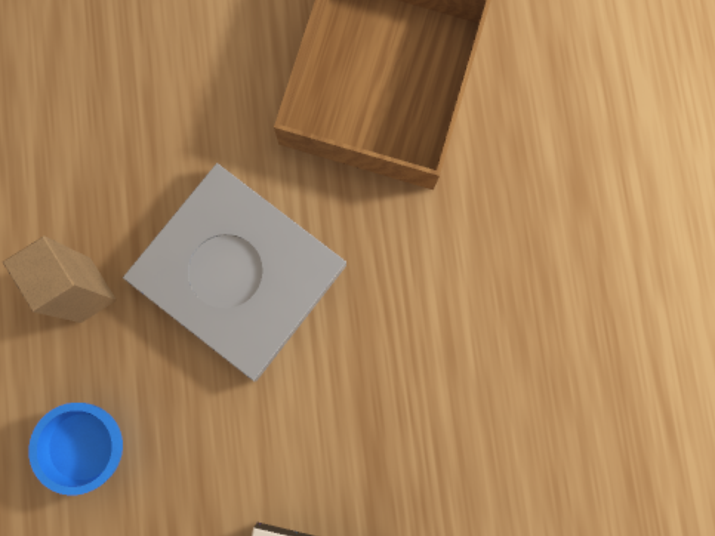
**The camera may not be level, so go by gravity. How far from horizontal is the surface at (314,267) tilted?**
Approximately 0°

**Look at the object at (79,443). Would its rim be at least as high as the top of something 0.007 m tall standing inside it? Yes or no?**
Yes

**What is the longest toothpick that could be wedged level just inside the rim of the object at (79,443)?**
Approximately 0.042 m

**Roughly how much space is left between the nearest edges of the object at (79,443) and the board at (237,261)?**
Approximately 0.064 m

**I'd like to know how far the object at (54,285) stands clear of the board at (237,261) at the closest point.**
Approximately 0.012 m

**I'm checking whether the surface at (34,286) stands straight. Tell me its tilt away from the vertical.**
Approximately 90°

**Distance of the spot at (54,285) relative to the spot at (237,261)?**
Approximately 0.107 m

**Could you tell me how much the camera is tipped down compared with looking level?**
Approximately 82°

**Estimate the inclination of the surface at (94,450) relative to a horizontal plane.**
Approximately 0°

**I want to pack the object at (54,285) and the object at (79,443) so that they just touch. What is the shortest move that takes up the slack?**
Approximately 0.046 m

